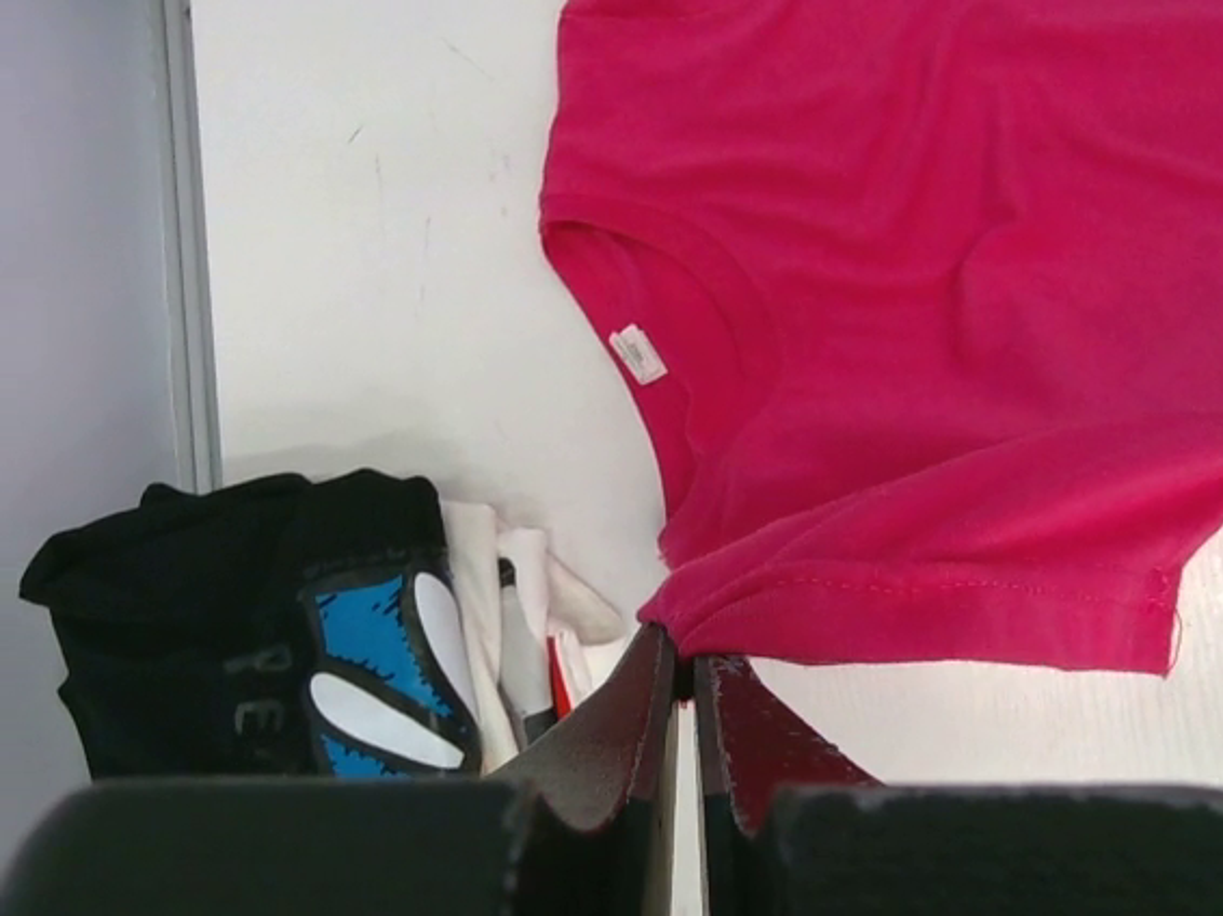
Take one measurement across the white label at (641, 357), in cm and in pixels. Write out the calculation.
True span ~ 3.1 cm
Opposite edges: (621, 331), (656, 378)
Span in pixels = sqrt((656 - 621)**2 + (378 - 331)**2) = 59 px
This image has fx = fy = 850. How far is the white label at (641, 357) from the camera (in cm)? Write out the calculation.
Depth = focal length * true span / span in pixels = 850 * 3.1 / 59 = 44.7 cm
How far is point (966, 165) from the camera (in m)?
0.399
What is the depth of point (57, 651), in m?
0.463
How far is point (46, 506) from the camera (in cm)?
46.8
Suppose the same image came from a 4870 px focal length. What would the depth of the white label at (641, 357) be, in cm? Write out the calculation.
Depth = focal length * true span / span in pixels = 4870 * 3.1 / 59 = 255.9 cm
